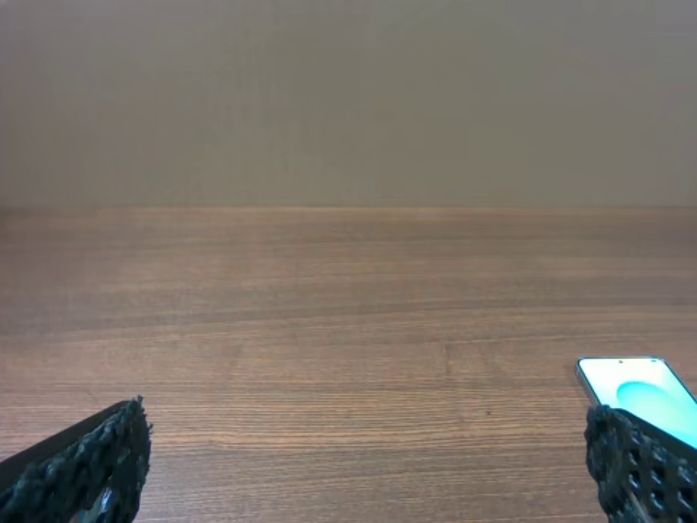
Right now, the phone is thirty-one centimetres from the gripper tips.
